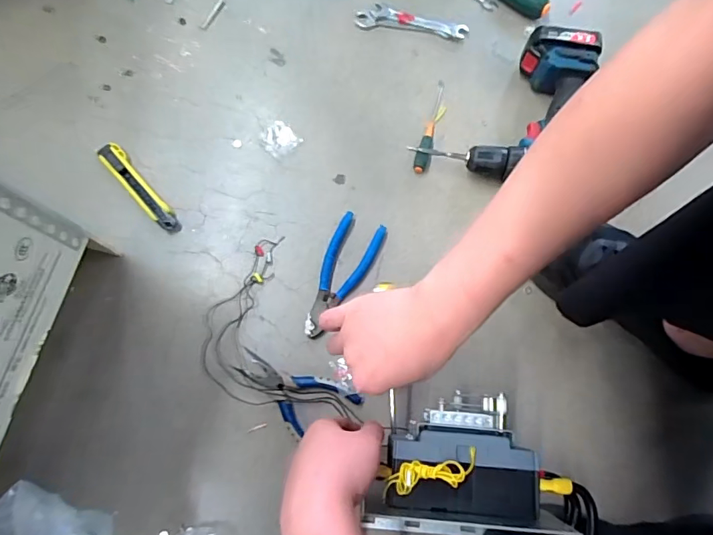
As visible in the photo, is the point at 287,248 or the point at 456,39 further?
the point at 456,39

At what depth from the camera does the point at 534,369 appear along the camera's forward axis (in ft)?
1.776

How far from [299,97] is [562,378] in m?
0.508

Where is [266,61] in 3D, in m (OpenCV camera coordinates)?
(-0.133, -0.305, 0.669)

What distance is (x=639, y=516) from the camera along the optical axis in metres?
0.495

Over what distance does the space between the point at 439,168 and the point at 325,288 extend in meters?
0.223

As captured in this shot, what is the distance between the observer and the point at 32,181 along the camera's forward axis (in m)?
0.589

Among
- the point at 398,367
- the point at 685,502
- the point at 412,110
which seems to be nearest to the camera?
the point at 398,367

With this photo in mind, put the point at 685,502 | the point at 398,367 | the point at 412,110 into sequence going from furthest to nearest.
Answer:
the point at 412,110 → the point at 685,502 → the point at 398,367

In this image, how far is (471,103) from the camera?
25.37 inches

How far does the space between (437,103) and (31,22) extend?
62.2 centimetres

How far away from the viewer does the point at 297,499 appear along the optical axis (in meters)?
0.328

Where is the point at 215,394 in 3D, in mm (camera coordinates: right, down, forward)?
(-166, 150, 535)

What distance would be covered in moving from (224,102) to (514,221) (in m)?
0.486

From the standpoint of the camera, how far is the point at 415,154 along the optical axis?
60.5 centimetres

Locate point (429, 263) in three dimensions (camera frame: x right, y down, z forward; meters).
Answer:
(0.095, -0.005, 0.586)

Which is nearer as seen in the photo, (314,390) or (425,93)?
(314,390)

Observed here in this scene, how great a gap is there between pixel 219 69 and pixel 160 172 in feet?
0.586

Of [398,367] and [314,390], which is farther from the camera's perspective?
[314,390]

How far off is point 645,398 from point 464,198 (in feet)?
1.057

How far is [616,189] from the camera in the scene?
0.988ft

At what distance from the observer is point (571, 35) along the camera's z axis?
0.583m

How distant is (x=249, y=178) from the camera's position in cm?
61.4
